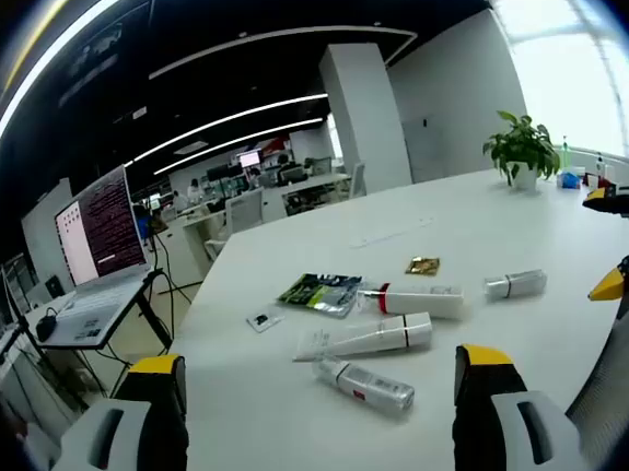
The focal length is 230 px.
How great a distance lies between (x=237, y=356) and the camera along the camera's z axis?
1.040ft

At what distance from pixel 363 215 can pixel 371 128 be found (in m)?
2.111

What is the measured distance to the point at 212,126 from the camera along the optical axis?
4643 millimetres

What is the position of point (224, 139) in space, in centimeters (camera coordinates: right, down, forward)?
(-219.7, -237.3, 505.6)

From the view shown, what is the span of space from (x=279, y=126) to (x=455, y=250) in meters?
5.464

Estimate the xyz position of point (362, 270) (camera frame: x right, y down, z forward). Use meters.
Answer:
(0.103, 0.074, 0.485)

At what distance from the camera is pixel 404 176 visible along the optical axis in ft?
8.929

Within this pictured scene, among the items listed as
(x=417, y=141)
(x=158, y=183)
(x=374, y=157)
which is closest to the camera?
(x=374, y=157)

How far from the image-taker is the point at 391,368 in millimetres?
234

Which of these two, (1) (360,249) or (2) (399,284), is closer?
(2) (399,284)

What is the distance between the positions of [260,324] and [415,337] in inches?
10.46

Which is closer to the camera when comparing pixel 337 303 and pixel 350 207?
pixel 337 303

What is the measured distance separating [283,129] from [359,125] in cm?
308.0

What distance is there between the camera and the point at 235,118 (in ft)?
15.411

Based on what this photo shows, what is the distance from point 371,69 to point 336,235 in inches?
104.51

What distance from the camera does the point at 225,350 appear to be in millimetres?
337

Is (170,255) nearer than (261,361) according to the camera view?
No

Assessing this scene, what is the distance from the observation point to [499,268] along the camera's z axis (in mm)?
333

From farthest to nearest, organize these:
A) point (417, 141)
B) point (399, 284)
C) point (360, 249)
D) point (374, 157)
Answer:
point (417, 141) > point (374, 157) > point (360, 249) > point (399, 284)

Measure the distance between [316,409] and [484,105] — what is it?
2.947 metres

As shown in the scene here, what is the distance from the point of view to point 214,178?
153.97 inches

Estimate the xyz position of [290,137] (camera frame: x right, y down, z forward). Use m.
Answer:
(-0.576, -2.344, 5.166)

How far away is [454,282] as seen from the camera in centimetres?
34.9
